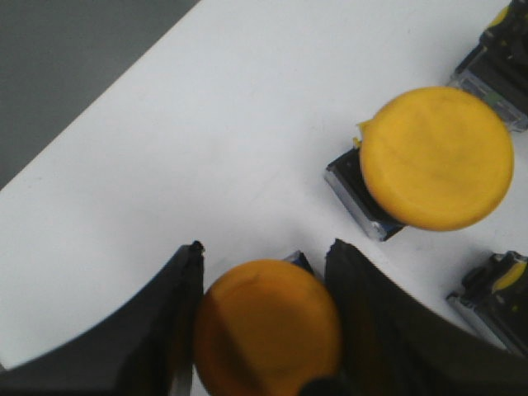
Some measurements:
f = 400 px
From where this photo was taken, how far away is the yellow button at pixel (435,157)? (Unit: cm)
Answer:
Approx. 10.2 centimetres
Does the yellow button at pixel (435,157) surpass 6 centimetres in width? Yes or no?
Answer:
No
